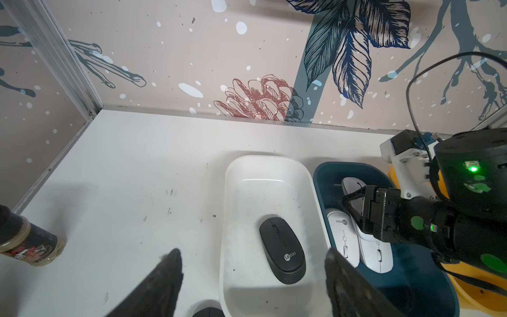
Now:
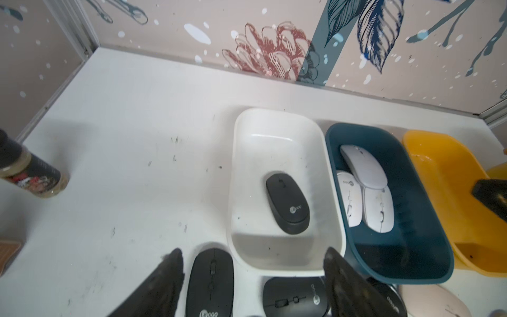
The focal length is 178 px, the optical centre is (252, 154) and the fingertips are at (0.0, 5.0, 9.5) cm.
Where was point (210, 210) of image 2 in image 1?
[205, 263]
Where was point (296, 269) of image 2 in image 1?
out of view
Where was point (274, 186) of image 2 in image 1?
[267, 233]
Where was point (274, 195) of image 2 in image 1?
[268, 242]
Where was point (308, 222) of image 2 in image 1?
[304, 268]
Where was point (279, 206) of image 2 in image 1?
[273, 254]
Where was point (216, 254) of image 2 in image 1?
[211, 312]
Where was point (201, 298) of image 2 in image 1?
out of view
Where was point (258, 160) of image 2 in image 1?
[251, 205]
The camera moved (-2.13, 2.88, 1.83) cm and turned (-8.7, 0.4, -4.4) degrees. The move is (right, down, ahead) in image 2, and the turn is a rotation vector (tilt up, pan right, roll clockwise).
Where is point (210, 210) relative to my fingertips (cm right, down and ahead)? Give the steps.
In image 1: (205, 263)
Lens distortion: small, but non-square pixels can throw off triangulation
Depth ≈ 28.9 cm
Right of the camera ≈ -6.7 cm
Down from the camera ≈ 8.4 cm
From the fingertips = (right, down, depth) − fingertips = (-6.7, 8.4, 28.9) − (0.0, 5.0, 9.5) = (-6.7, 3.4, 19.4) cm
Would closing now pinch that exact spot? no
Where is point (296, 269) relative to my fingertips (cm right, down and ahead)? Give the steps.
In image 1: out of view, so can't triangulate
Depth ≈ 21.7 cm
Right of the camera ≈ 5.4 cm
Down from the camera ≈ 13.0 cm
From the fingertips = (right, down, depth) − fingertips = (5.4, 13.0, 21.7) − (0.0, 5.0, 9.5) = (5.4, 8.0, 12.2) cm
Would closing now pinch that exact spot? no
